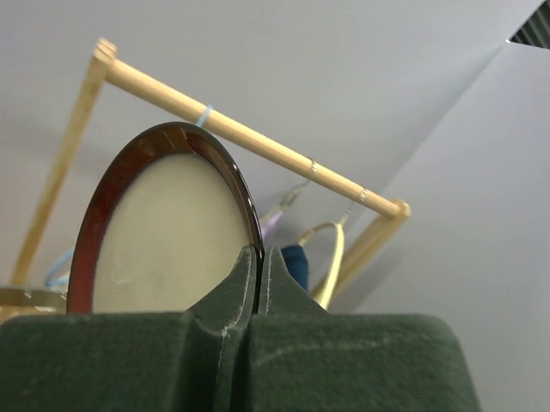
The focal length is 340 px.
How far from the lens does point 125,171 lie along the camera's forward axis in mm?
230

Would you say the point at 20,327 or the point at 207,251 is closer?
the point at 20,327

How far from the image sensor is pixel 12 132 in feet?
1.63

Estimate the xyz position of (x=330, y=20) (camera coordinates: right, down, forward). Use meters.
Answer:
(0.084, -0.299, 0.532)

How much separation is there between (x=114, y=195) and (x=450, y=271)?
581 millimetres

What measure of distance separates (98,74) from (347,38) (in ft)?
1.28

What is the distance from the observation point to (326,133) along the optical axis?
2.125 feet

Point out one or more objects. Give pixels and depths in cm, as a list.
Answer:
- dark-red-rimmed plate (163,232): 20.6 cm

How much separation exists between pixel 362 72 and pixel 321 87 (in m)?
0.08

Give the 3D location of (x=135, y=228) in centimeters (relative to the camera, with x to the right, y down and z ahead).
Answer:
(-9.4, 1.4, 22.2)

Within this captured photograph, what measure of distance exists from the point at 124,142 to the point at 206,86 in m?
0.16

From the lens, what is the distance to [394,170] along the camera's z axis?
29.56 inches

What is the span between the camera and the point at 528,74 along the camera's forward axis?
1.927 feet

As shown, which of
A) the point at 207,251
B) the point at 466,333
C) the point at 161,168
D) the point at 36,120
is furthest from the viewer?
the point at 466,333

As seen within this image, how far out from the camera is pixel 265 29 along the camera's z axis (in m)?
0.51

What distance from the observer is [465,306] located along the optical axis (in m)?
0.57

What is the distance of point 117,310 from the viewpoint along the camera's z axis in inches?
8.65

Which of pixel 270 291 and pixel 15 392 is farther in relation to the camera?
pixel 270 291
